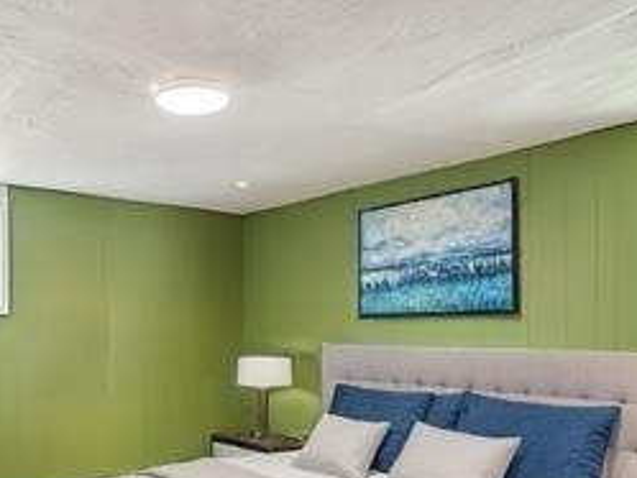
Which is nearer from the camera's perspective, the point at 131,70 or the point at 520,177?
the point at 131,70

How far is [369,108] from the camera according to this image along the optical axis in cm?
310

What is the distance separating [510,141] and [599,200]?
551mm

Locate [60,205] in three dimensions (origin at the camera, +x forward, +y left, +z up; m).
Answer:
(4.62, 1.93, 0.23)

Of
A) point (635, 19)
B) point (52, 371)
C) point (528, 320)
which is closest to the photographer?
point (635, 19)

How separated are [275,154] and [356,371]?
5.20 ft

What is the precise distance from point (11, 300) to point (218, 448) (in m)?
1.86

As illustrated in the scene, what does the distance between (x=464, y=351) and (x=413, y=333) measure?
50cm

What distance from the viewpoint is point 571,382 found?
3413 mm

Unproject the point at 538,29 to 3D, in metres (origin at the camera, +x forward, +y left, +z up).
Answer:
(2.35, -0.70, 0.67)

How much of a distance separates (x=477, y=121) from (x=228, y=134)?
123 centimetres

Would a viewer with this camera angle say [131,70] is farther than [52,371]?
No

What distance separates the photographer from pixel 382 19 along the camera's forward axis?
87.3 inches

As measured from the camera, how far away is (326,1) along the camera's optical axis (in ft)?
6.81

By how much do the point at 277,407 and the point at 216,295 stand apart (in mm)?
1102

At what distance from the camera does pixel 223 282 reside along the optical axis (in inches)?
219

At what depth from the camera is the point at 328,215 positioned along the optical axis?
16.3 feet

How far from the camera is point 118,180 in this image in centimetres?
436

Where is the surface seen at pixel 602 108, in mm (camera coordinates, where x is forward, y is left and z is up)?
(3217, -1254, 562)

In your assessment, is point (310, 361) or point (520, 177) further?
point (310, 361)

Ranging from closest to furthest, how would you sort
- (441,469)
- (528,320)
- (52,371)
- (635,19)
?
(635,19)
(441,469)
(528,320)
(52,371)

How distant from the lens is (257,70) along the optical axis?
8.46ft

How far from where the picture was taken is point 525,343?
12.2 feet
